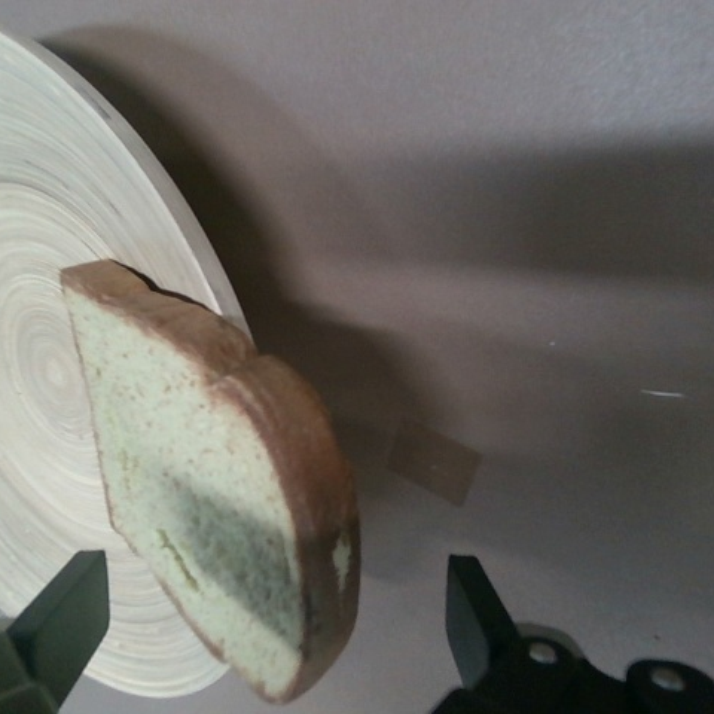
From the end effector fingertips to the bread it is 39mm.
